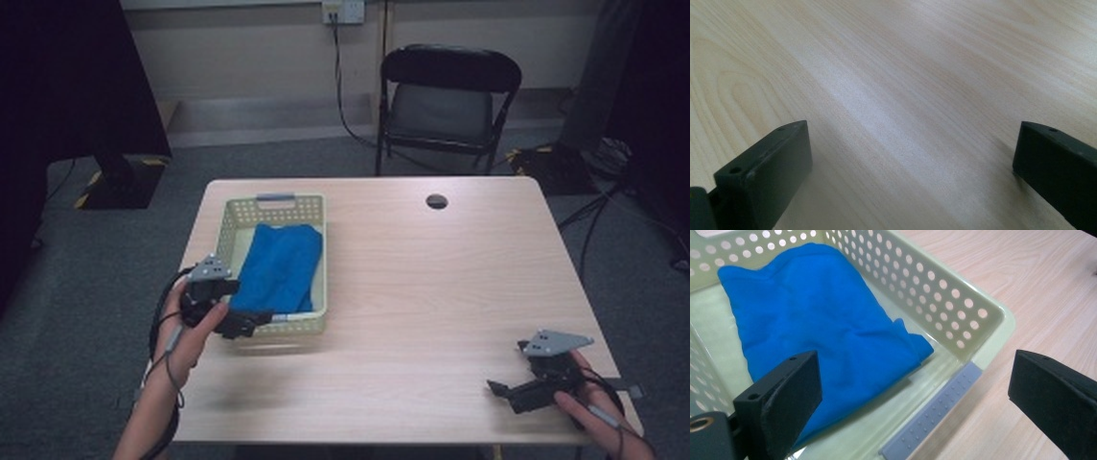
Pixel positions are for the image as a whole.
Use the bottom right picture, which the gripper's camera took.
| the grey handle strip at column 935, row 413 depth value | 11 centimetres |
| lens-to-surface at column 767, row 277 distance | 24 centimetres |
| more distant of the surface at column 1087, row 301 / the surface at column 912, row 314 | the surface at column 1087, row 301 |
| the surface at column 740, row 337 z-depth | 20 centimetres |
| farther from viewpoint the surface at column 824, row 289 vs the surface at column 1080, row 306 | the surface at column 1080, row 306 |
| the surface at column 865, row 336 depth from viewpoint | 22 centimetres |
